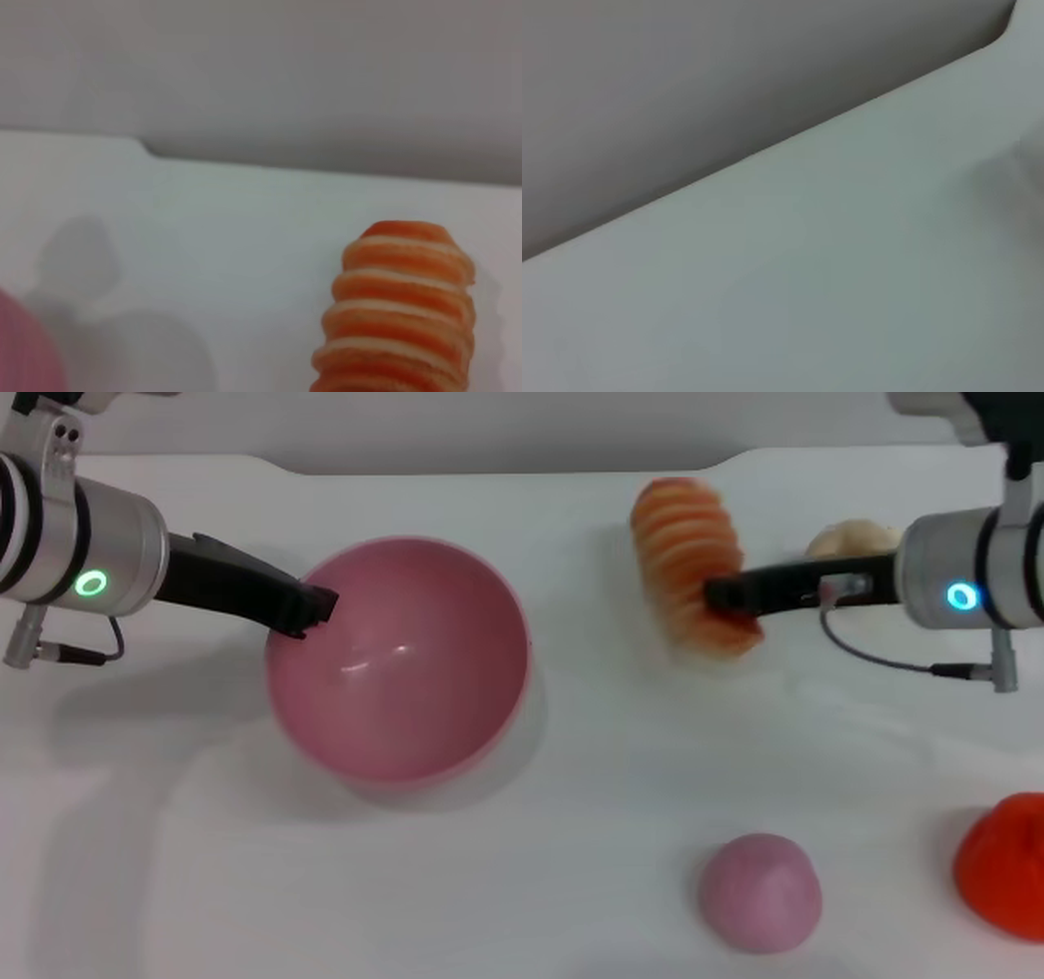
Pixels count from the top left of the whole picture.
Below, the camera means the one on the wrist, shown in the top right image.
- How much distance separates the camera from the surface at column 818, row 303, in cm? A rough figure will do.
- 34 cm
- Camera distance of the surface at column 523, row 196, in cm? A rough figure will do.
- 36 cm
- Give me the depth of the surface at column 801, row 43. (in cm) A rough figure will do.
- 41 cm
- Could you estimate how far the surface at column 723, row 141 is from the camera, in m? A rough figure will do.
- 0.42 m
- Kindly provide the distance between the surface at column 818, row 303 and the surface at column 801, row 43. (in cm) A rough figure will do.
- 12 cm
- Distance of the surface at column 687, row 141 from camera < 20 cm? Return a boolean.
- False
